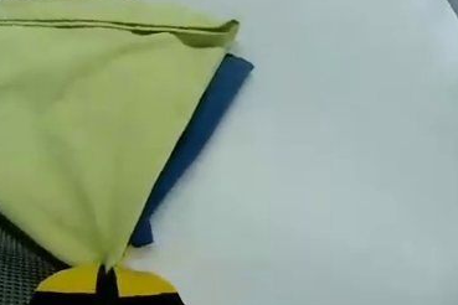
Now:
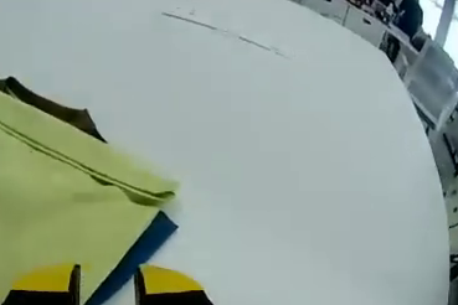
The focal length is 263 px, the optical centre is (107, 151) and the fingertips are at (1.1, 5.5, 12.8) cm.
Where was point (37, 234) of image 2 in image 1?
[79, 102]
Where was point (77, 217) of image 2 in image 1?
[125, 71]
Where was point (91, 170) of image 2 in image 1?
[130, 25]
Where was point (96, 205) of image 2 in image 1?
[145, 53]
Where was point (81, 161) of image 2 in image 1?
[117, 20]
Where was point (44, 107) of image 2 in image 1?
out of view
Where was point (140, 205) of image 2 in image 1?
[199, 48]
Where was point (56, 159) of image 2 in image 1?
[87, 27]
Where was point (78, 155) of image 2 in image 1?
[112, 16]
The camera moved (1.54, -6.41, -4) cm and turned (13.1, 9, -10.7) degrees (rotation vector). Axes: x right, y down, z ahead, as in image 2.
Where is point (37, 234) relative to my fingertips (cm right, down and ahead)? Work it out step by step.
Same point in image 1: (79, 102)
Lens distortion: too large to triangulate
Depth ~ 19.3 cm
Right of the camera ~ -5.5 cm
Down from the camera ~ 6.5 cm
Offset = (right, down, depth) - fingertips = (-5.5, 6.5, 19.3) - (1.1, 5.5, 12.8) = (-6.6, 1.0, 6.5) cm
Would closing now pinch that exact spot? no
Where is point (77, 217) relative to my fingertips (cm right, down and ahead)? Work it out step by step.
Same point in image 1: (125, 71)
Lens distortion: small
Without the rotation = (125, 71) rotated by (-13.1, -9, 10.7) degrees = (92, 134)
Disparity in y = 134 - 217 = -83 px
Pixels from centre = 134 - 151 = -17 px
Depth = (focal length * move down - pixels from centre * move ahead) / disparity = (263 * (-6.41) - (-17) * (-4)) / (-83) = (-1685.83 - 68) / (-83) = -1753.83 / (-83) = 21.1 cm
Right of the camera ~ -2.5 cm
Down from the camera ~ 5.5 cm
Offset = (right, down, depth) - fingertips = (-2.5, 5.5, 21.1) - (1.1, 5.5, 12.8) = (-3.6, 0.0, 8.3) cm
Would closing now pinch that exact spot? no
